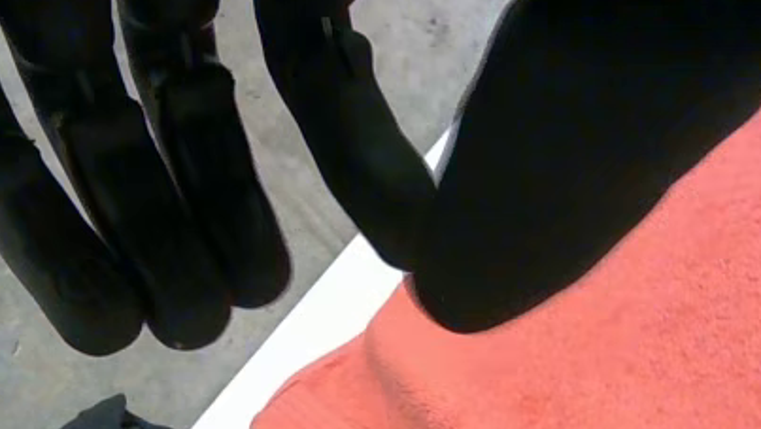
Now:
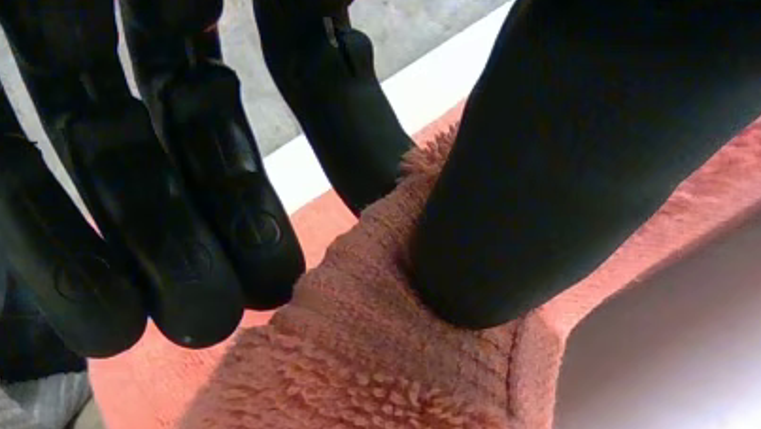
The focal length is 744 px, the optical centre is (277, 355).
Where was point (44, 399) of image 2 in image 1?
out of view
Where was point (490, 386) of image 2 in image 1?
moved
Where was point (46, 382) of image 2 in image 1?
out of view
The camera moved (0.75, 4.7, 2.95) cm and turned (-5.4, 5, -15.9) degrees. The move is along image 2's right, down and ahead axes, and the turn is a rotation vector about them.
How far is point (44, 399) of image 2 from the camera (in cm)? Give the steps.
Match in image 1: out of view, so can't triangulate
Depth ≈ 26.9 cm
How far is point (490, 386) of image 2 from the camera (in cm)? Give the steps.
Match in image 1: it moved, so can't triangulate
Depth ≈ 10.9 cm
